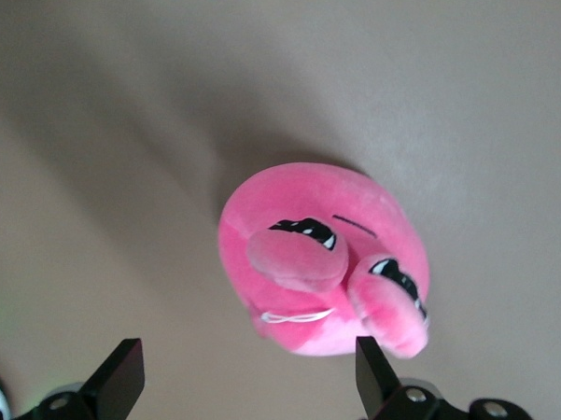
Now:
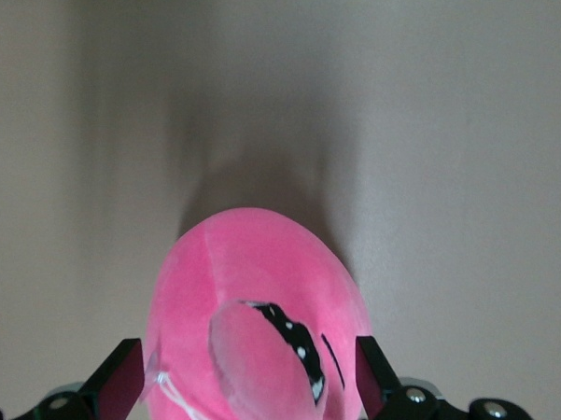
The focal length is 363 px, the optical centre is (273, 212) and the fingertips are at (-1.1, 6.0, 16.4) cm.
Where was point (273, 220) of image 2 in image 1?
[259, 177]
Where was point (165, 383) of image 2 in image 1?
[269, 317]
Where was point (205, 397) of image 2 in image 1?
[292, 304]
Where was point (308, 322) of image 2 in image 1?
[315, 214]
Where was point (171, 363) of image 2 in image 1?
[265, 305]
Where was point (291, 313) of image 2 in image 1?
[299, 218]
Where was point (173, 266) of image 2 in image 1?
[224, 251]
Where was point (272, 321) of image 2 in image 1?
[278, 228]
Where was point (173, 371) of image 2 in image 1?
[269, 308]
